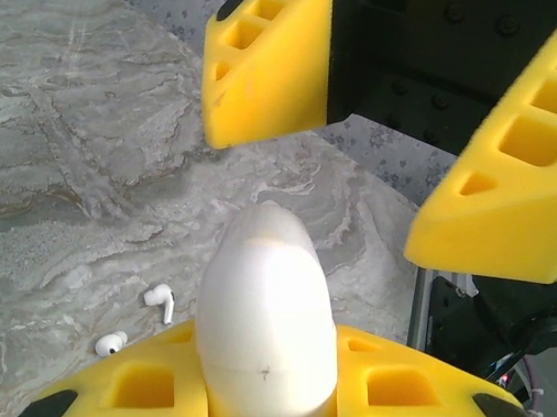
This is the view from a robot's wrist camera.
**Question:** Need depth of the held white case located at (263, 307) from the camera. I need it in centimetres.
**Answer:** 6.0 cm

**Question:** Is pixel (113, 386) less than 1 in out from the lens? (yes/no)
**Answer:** no

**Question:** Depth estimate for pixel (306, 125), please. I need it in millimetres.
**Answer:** 155 mm

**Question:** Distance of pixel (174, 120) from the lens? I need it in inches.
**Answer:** 21.1 in

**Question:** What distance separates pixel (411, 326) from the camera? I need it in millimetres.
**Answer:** 487 mm

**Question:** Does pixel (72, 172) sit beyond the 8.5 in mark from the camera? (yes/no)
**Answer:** yes

